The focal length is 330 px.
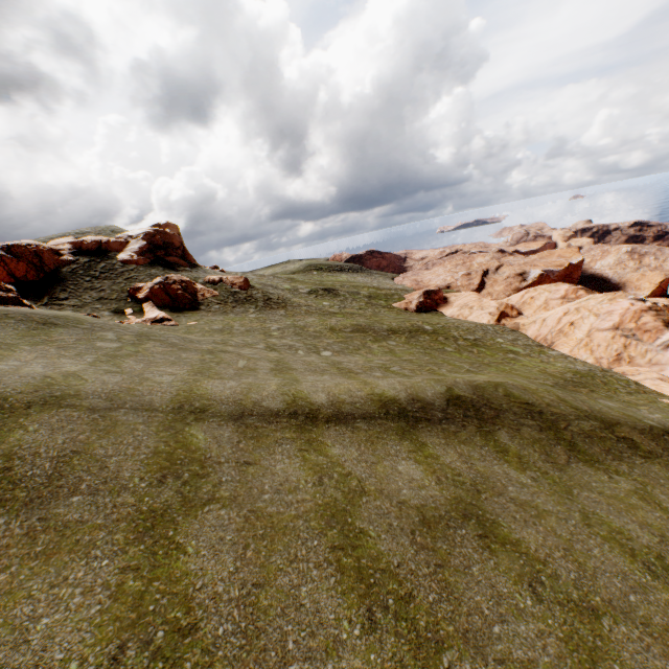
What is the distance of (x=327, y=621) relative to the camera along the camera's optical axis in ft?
15.9

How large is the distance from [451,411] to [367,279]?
65.8 m

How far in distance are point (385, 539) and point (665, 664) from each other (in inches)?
179

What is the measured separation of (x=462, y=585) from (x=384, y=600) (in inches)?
62.7

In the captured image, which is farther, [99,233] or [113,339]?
[99,233]

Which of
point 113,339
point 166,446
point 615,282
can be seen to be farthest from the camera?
point 615,282

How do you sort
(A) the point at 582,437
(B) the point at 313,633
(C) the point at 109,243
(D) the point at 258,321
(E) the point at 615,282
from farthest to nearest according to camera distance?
(E) the point at 615,282 > (C) the point at 109,243 > (D) the point at 258,321 > (A) the point at 582,437 > (B) the point at 313,633

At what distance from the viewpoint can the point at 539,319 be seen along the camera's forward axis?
37.2m

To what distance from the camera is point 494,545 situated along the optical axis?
6.95 metres

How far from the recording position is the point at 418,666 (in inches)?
177

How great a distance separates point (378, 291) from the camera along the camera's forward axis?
61.0 metres

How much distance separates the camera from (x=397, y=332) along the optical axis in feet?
108

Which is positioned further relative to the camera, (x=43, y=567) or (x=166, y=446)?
(x=166, y=446)

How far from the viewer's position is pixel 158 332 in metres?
19.1

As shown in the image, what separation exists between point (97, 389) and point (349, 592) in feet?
27.4

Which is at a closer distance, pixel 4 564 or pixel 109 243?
pixel 4 564

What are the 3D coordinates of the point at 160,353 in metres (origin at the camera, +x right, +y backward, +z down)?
(-7.65, -14.71, 0.85)

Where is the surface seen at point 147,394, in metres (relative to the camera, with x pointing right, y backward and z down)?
(-5.42, -9.71, 1.74)

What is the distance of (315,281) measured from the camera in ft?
218

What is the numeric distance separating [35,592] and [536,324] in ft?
138

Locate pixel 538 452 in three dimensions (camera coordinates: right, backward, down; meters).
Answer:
(6.97, -11.41, 4.01)

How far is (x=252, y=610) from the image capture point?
4.75 meters

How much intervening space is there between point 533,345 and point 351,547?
110 ft
